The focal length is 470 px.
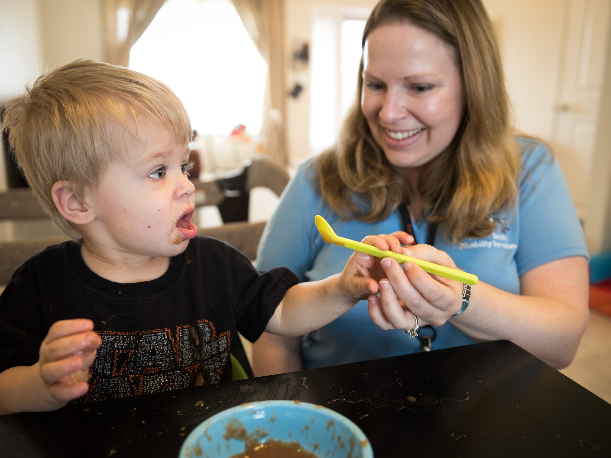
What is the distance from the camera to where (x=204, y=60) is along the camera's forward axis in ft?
21.7

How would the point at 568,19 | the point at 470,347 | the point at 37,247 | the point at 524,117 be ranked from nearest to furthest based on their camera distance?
the point at 470,347 → the point at 37,247 → the point at 568,19 → the point at 524,117

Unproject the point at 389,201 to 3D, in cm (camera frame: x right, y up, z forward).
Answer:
(20, 7, 111)

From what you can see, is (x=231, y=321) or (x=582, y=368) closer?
(x=231, y=321)

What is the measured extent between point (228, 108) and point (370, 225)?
6.27 meters

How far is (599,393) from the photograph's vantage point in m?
2.02

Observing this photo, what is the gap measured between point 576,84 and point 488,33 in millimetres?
3608

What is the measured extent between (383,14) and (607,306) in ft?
8.20

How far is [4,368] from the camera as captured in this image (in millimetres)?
671

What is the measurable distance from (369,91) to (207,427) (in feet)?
2.95

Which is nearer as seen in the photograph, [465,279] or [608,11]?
[465,279]

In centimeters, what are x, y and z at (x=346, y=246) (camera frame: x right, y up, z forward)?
(6, -3, 69)

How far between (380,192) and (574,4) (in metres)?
3.81

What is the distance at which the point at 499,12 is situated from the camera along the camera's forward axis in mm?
4945

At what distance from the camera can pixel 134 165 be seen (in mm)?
753

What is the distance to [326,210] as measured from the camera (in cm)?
115

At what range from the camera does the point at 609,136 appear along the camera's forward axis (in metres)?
3.09

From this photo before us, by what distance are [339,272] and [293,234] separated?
0.16m

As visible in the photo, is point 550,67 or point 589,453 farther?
point 550,67

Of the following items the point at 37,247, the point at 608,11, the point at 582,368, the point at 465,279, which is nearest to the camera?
the point at 465,279

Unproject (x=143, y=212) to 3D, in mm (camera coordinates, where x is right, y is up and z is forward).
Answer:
(-265, 26, 763)

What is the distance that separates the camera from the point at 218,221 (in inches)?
165

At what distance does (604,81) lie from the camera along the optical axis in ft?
9.92
